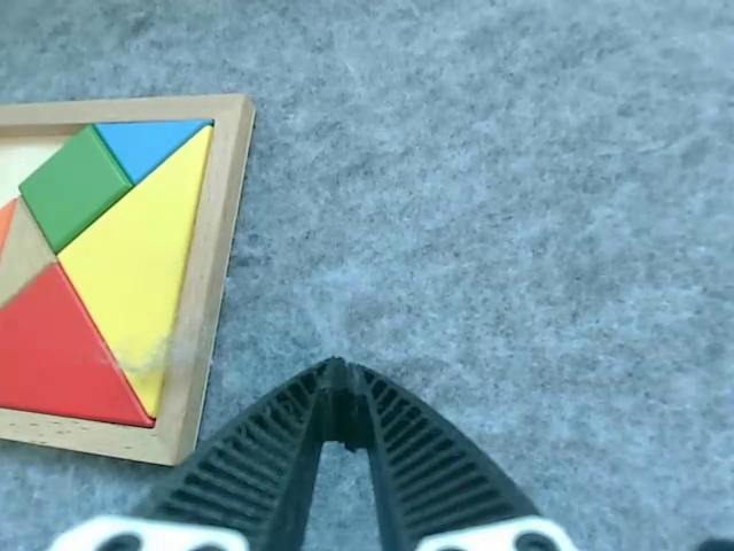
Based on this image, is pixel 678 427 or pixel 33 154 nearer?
pixel 678 427

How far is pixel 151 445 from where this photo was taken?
0.151 metres

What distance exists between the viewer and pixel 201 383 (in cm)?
15.8

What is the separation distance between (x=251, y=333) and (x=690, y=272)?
5.04 inches

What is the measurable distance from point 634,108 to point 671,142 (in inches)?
0.60

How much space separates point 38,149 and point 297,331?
12.9cm

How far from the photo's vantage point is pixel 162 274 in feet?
0.538

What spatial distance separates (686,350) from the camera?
0.136 metres

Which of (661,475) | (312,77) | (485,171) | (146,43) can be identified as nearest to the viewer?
(661,475)

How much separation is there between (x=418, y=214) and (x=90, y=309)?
0.109m

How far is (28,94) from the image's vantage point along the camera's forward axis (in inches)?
8.36

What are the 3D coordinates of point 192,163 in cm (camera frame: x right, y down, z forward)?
(-6.4, -3.7, 17.3)

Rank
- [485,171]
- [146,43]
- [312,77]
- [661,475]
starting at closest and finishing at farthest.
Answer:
[661,475] → [485,171] → [312,77] → [146,43]

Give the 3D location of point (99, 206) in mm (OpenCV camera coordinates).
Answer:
(-96, -23, 176)

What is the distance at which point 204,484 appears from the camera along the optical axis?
3.36 inches

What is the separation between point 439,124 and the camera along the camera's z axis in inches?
6.65

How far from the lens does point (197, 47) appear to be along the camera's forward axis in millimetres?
200

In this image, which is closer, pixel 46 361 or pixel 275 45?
pixel 46 361

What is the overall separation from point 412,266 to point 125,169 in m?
0.105

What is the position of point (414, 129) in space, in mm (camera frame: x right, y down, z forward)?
(11, -48, 170)

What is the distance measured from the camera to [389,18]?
0.605 ft

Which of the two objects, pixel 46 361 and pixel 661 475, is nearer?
pixel 661 475

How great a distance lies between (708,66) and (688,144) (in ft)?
0.089
